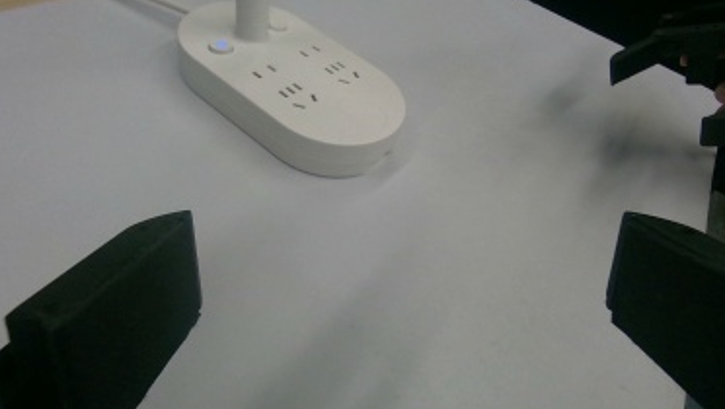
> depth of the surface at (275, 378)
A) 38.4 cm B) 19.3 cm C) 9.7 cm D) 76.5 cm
B
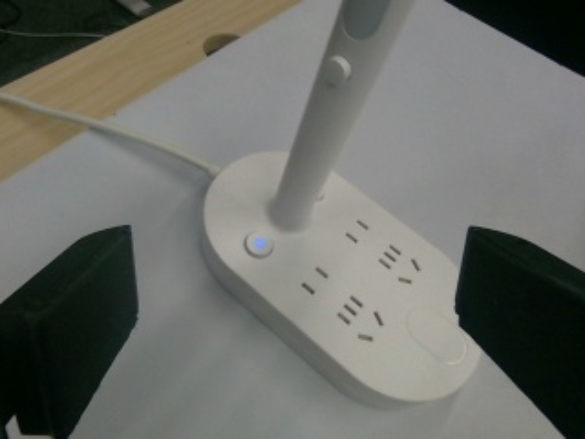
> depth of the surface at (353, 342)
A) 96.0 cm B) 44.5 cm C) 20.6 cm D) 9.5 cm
C
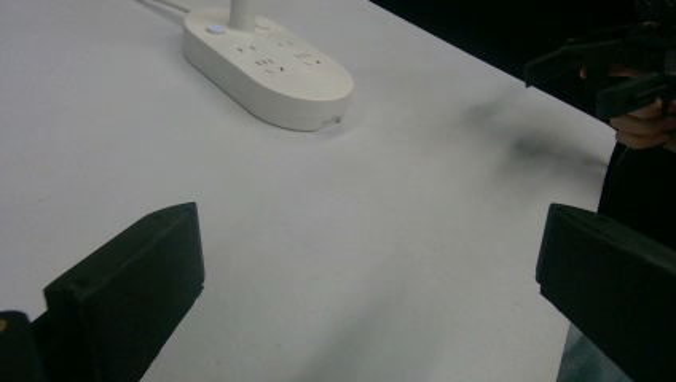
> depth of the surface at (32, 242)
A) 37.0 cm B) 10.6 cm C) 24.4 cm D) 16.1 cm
D
